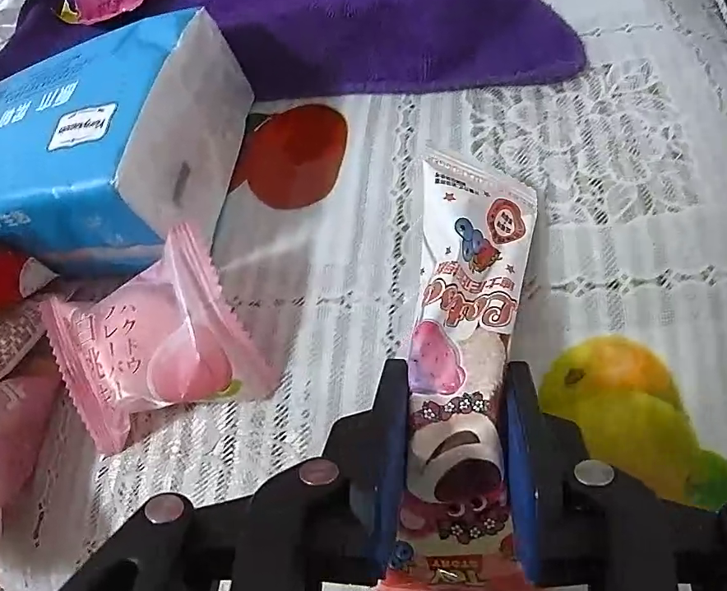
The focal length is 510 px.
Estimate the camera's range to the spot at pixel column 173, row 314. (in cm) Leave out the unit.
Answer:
14.0
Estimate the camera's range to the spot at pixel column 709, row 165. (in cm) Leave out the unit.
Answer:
13.7
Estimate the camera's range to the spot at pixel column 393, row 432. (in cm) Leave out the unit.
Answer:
9.6
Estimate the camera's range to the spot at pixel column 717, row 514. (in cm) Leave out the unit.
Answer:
6.2
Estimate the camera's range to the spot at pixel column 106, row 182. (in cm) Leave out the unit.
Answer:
12.5
